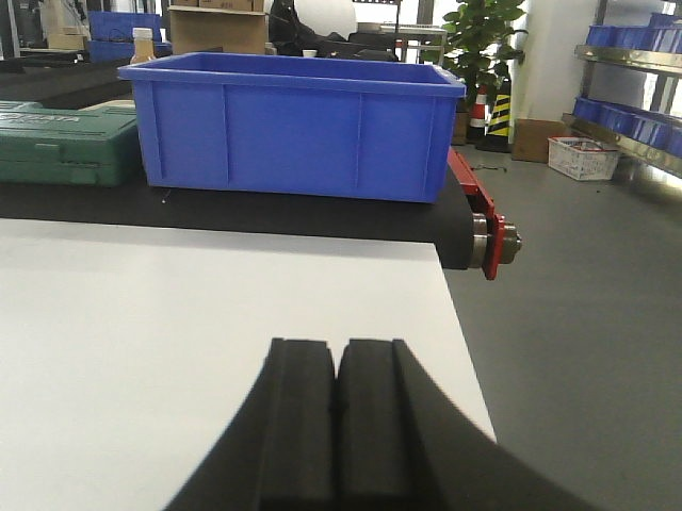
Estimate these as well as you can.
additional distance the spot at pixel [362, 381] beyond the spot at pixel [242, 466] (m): 0.024
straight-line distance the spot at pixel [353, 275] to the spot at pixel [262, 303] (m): 0.127
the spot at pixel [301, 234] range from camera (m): 0.760
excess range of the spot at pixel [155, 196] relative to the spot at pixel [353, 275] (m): 0.137
